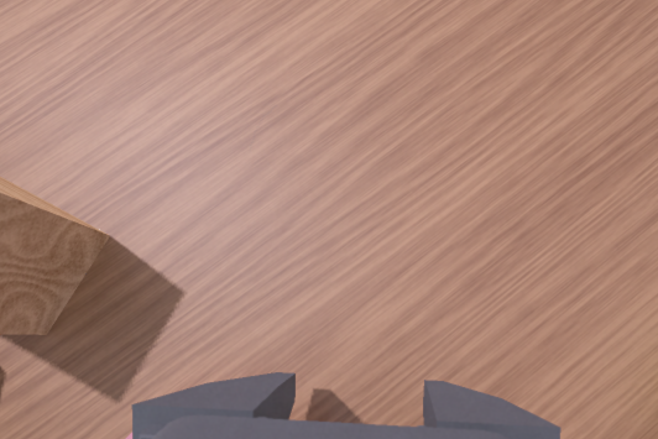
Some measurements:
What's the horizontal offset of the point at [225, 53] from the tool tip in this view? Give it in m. 0.057 left
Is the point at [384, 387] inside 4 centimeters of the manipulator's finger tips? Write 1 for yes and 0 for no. 1
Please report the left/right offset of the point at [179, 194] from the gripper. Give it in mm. 70 left
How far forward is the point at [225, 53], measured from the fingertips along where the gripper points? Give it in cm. 5.1
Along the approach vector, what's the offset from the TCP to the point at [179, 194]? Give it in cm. 3.4
